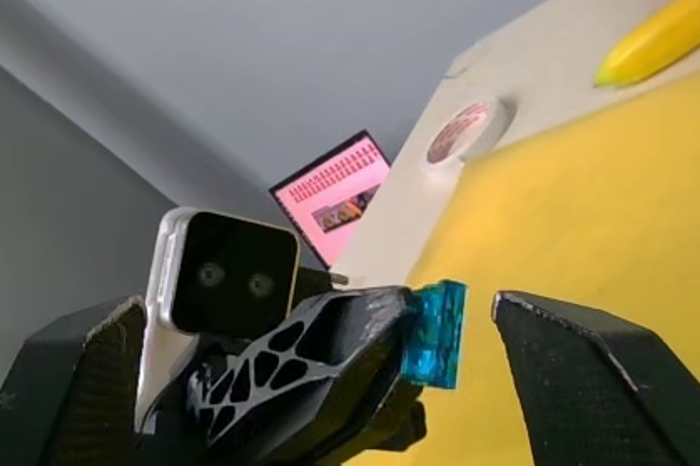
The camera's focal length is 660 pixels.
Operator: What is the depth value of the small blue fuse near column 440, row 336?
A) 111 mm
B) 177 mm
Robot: A
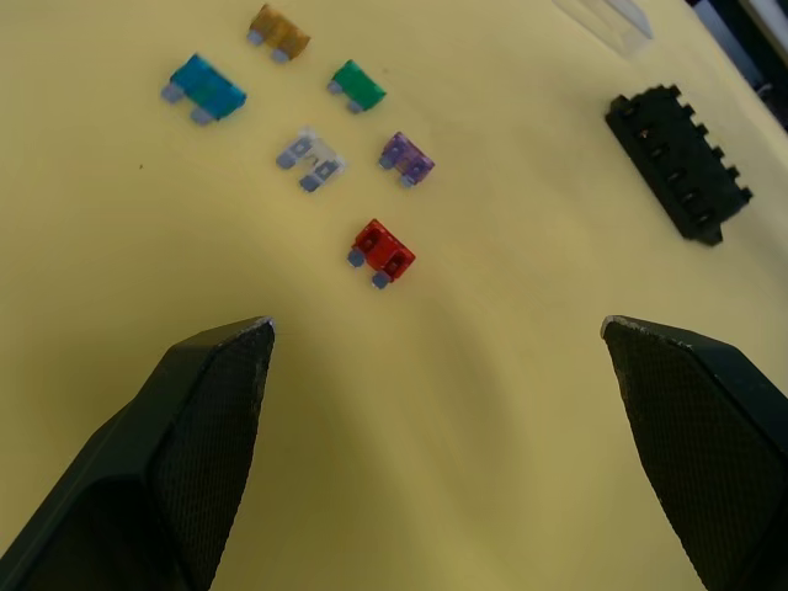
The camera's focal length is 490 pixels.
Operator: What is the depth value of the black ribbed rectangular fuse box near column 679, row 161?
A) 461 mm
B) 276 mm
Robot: B
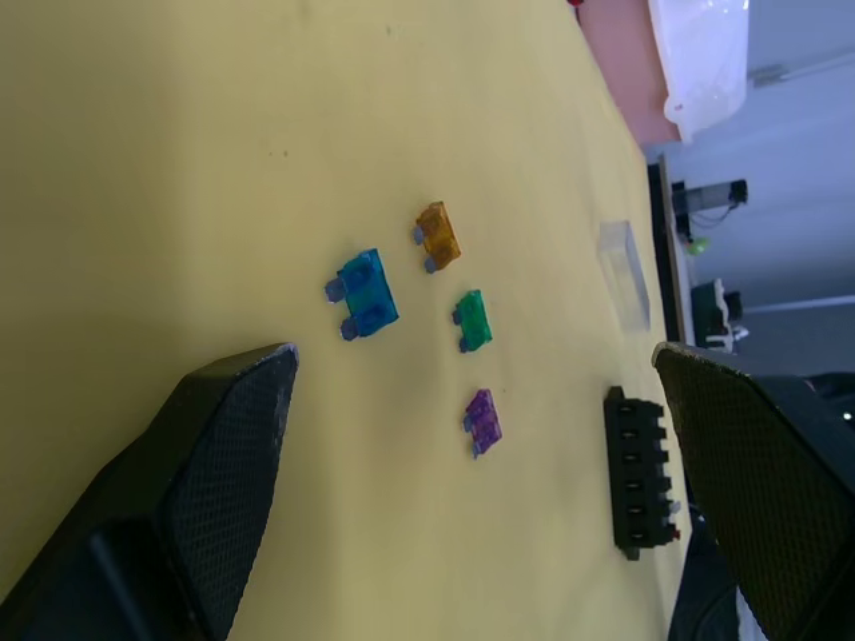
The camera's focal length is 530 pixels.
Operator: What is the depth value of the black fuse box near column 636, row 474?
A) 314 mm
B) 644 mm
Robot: A
